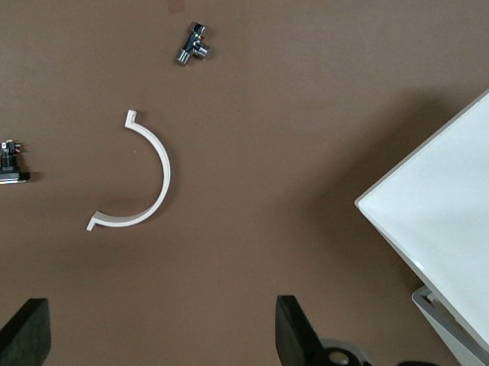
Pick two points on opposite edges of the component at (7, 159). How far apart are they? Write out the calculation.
Actual size ≈ 6.4 cm
Opposite edges: (6, 140), (9, 183)
Size in pixels = √((9 − 6)² + (183 − 140)²) = 43 px
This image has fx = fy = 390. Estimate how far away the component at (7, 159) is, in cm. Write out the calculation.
Distance from the camera = focal length × actual size / size in pixels = 390 × 6.4 / 43 = 58.0 cm
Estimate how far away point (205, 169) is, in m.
0.576
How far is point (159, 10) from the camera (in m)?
0.548
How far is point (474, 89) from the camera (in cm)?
53.9
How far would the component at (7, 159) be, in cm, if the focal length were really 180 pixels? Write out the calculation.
Distance from the camera = focal length × actual size / size in pixels = 180 × 6.4 / 43 = 26.8 cm
